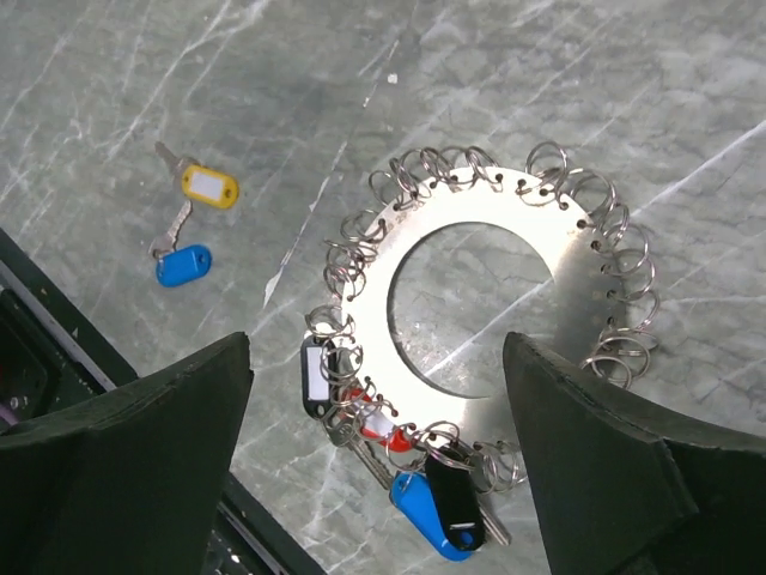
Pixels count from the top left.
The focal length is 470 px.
[request] As seen in the picture, which way should the gripper move horizontally to make room between itself and the yellow-tagged key at x=206, y=186?
A. right
B. left
[reply] A
[request] Which sideways move, left or right, gets the gripper away from the blue-tagged key at x=182, y=266?
A. right
B. left
[reply] A
